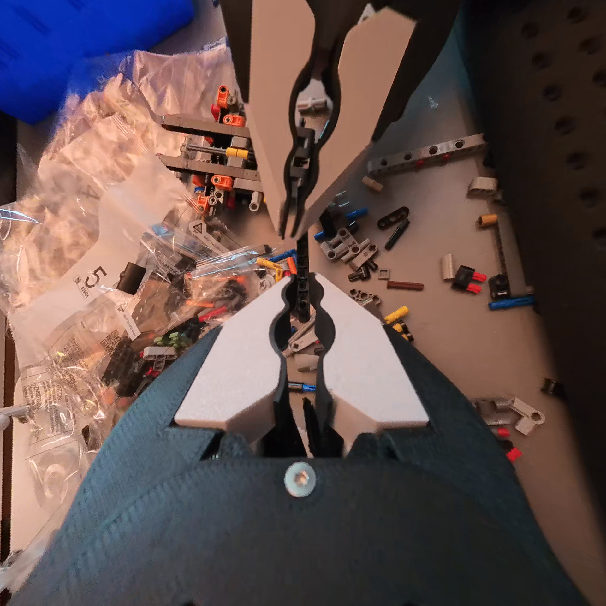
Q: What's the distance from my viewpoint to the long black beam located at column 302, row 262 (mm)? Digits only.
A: 151
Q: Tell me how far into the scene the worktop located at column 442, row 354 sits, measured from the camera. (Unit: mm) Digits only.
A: 168
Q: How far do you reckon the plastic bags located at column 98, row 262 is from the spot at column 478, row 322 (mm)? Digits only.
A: 298
